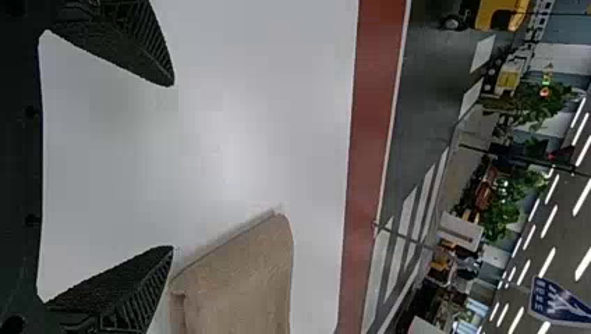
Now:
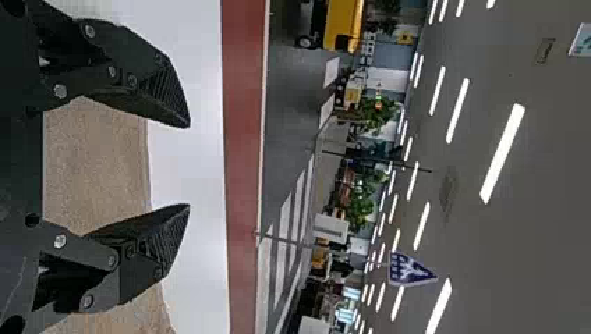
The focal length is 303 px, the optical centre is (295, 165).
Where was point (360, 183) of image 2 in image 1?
[505, 184]
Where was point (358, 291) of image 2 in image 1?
[486, 307]
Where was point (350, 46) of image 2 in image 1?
[512, 23]
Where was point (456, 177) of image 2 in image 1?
out of view
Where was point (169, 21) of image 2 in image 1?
[309, 51]
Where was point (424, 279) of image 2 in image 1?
[584, 321]
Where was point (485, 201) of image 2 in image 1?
out of view
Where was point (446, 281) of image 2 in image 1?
out of view
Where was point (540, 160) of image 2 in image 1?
out of view
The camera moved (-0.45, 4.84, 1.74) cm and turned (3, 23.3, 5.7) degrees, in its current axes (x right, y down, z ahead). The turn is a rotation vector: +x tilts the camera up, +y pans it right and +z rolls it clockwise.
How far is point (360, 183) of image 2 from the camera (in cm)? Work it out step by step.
In image 1: (505, 184)
Lens distortion: small
With the camera's turn undone = (505, 184) rotated by (-3, -23.3, -5.7) degrees = (358, 184)
Shift in x = 358 - 360 = -2 px, too small to triangulate
Depth ≈ 1393.3 cm
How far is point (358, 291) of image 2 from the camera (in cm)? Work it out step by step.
In image 1: (486, 307)
Lens distortion: small
With the camera's turn undone = (486, 307) rotated by (-3, -23.3, -5.7) degrees = (356, 292)
Shift in x = 356 - 358 = -2 px, too small to triangulate
Depth ≈ 1262.0 cm
